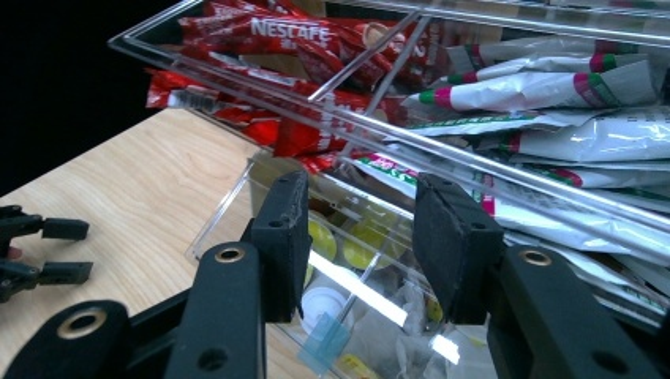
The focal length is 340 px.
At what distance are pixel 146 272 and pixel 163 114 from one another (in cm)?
33.2

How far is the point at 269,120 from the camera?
0.150 m

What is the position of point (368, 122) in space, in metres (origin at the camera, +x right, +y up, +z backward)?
(0.014, 0.027, -0.141)

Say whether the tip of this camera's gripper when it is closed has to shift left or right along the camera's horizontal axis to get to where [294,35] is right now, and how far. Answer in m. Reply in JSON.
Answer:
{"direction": "left", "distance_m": 0.029}

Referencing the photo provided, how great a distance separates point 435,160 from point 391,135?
0.021 metres

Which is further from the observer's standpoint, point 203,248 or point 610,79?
point 203,248

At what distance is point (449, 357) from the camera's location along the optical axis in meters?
0.195

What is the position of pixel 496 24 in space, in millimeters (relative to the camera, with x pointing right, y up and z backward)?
(71, 72, -149)

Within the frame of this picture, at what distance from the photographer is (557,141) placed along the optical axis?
0.120m

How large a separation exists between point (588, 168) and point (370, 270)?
0.152 meters

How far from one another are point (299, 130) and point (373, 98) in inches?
1.45

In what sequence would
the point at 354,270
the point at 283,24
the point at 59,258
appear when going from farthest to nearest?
the point at 59,258, the point at 354,270, the point at 283,24

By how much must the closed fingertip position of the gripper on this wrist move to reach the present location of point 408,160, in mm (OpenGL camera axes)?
(21, 18, -24)

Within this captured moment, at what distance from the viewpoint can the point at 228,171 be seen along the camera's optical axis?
0.459m

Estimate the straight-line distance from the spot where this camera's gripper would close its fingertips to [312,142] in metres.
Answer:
0.038

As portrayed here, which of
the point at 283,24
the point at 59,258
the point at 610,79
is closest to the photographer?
the point at 610,79

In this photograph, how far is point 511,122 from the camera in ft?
0.374

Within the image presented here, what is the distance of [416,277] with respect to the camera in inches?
9.15

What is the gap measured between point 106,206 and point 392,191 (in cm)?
44.9

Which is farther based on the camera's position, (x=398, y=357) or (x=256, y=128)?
(x=398, y=357)

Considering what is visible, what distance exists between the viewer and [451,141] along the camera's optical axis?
0.134 metres

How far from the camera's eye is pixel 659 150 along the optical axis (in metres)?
0.102

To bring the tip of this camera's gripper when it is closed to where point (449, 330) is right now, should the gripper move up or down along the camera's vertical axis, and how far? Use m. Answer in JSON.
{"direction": "down", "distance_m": 0.078}

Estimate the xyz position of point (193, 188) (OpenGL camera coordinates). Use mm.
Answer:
(-181, 1, -441)

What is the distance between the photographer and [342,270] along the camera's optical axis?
0.243 metres

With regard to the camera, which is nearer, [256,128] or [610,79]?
[610,79]

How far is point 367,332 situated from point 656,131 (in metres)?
0.171
